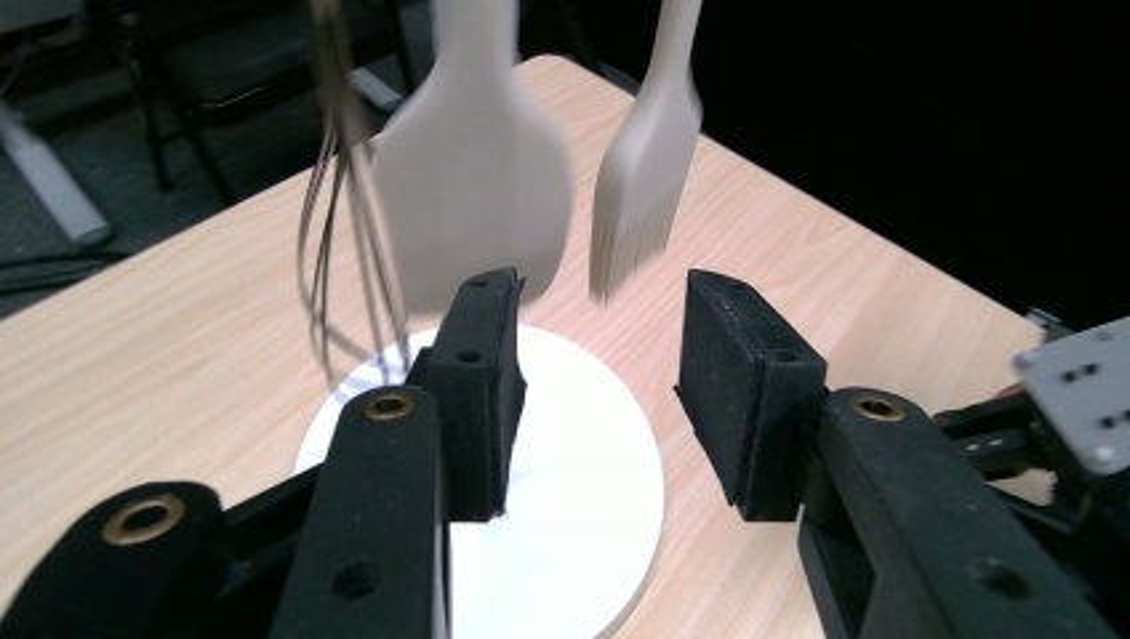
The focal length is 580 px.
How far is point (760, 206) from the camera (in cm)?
51.2
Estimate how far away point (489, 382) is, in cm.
7.7
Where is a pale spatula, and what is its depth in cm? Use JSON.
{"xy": [473, 161], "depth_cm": 11.9}
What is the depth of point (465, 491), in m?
0.082
